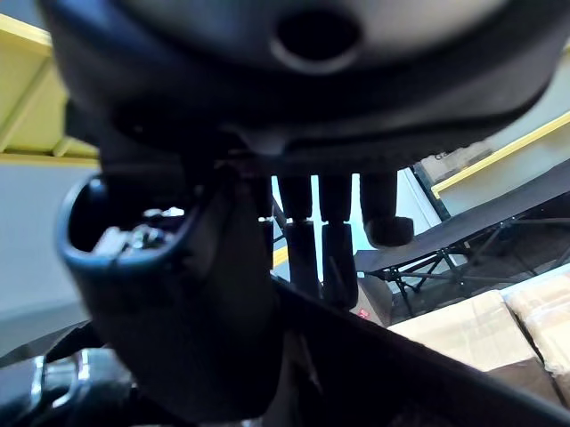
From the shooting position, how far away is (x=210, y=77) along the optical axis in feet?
0.149

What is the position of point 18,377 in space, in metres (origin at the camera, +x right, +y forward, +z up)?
(-0.078, 0.075, -0.046)

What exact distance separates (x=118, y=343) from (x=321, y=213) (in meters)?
0.087

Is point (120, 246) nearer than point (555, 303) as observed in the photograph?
Yes

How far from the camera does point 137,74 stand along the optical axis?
4.5cm

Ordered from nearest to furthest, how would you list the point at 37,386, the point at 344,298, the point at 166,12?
the point at 166,12 < the point at 37,386 < the point at 344,298

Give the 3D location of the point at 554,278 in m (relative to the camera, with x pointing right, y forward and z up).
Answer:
(0.281, 0.284, -0.065)

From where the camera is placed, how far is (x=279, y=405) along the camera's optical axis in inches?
3.00

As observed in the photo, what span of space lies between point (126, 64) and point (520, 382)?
12.01 inches

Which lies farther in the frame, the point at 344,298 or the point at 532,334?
the point at 532,334

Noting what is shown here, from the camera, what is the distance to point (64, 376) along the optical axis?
75 millimetres

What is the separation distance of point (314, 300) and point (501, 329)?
27.8 centimetres

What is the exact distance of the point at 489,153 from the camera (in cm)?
146.9

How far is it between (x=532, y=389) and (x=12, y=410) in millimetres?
300

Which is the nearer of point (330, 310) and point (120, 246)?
point (120, 246)

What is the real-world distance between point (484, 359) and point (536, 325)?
0.061 m

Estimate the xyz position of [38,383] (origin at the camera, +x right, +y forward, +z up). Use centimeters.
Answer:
(-7.1, 7.4, -4.7)

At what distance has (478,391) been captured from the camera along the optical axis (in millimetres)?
58

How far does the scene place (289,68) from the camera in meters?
0.045

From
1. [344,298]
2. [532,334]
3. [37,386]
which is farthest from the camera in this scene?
[532,334]

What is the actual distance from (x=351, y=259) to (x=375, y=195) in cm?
3.0

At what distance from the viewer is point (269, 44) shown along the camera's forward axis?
0.141 ft

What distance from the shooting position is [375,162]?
60 mm
